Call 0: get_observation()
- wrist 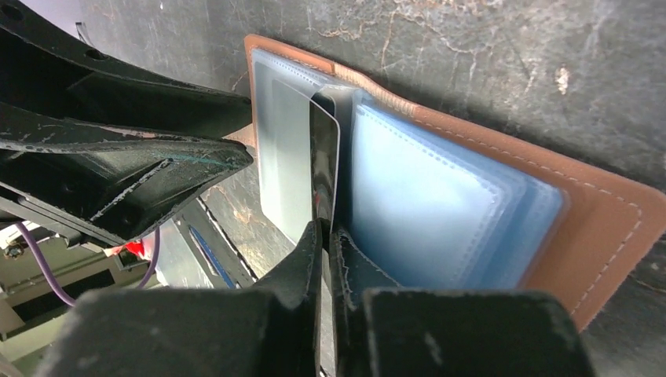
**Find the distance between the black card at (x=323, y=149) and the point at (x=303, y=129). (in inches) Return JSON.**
{"result_in": 0.6}

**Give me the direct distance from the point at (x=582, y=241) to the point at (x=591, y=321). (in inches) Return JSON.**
{"result_in": 1.0}

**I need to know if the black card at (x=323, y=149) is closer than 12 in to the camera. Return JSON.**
{"result": true}

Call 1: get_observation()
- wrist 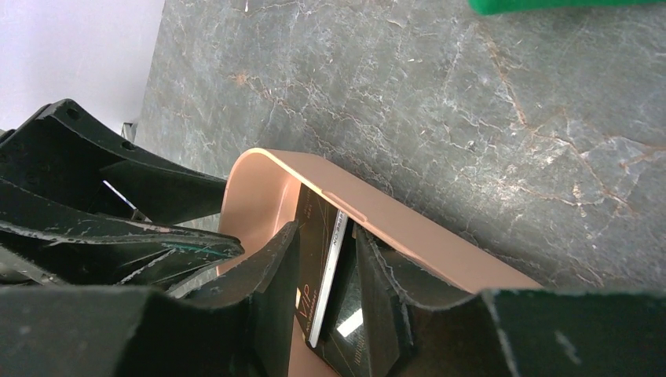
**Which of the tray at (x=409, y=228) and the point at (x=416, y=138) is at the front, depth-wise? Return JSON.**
{"result": "tray at (x=409, y=228)"}

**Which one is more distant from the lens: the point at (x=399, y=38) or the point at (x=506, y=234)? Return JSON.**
{"result": "point at (x=399, y=38)"}

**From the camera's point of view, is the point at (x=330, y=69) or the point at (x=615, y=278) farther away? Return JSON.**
{"result": "point at (x=330, y=69)"}

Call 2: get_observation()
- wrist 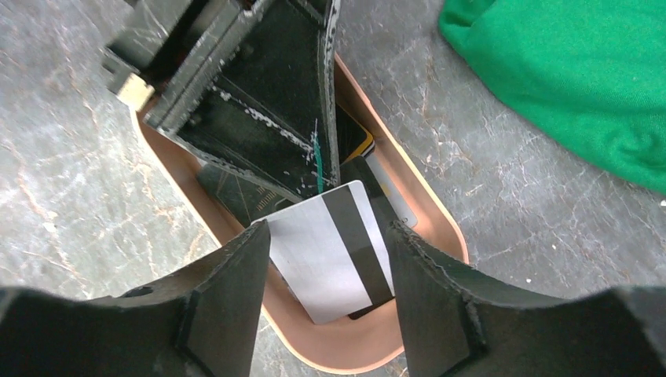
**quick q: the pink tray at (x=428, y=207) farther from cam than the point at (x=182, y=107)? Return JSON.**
{"result": true}

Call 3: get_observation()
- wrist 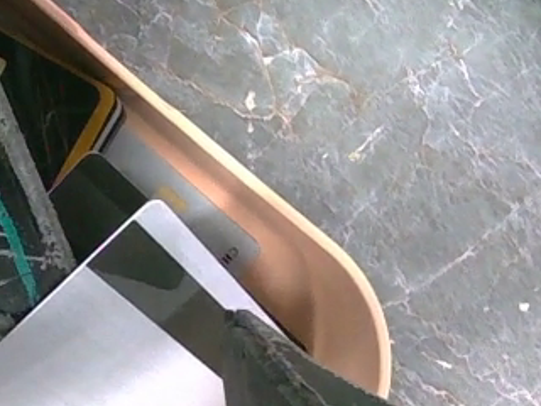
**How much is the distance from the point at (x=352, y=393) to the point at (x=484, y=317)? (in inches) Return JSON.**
{"result_in": 5.1}

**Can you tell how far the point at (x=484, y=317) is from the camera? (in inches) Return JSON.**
{"result_in": 8.7}

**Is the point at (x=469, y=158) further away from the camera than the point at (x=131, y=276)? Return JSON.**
{"result": true}

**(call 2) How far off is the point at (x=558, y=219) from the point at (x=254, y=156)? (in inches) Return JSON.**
{"result_in": 7.4}

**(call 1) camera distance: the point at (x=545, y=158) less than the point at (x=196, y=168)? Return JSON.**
{"result": true}

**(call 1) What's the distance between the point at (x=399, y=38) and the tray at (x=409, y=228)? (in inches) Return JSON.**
{"result_in": 3.6}

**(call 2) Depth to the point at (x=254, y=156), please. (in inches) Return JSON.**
{"result_in": 5.3}

